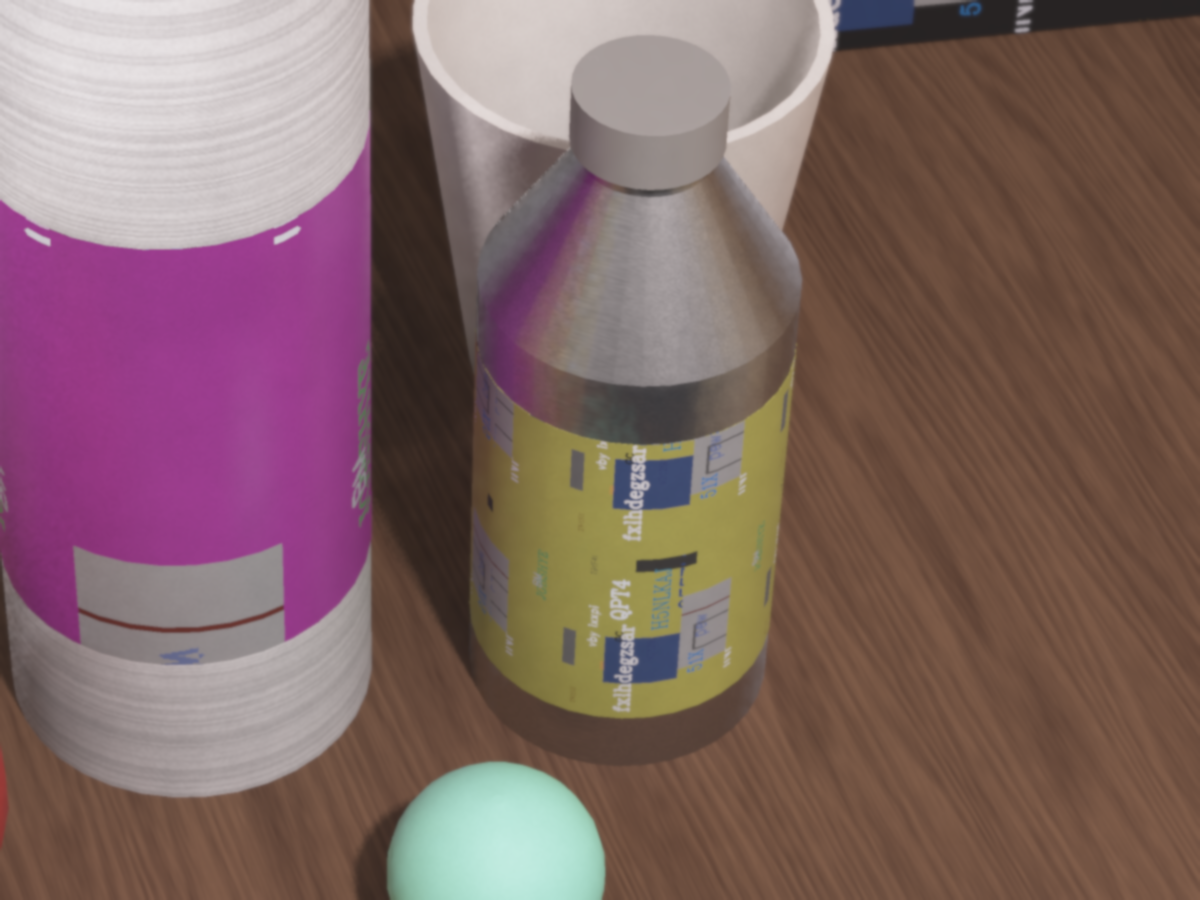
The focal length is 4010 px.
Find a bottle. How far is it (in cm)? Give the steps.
Position in the image: (631, 423)
Endpoints: (474, 395), (790, 405)
Apparent size = √((790 - 474)² + (405 - 395)²) = 316 px
True size ≈ 6.2 cm
Depth = focal length · true size / apparent size = 4010 · 6.2 / 316 = 78.7 cm
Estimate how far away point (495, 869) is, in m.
0.766
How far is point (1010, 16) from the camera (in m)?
1.013
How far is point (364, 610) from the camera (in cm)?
82.9
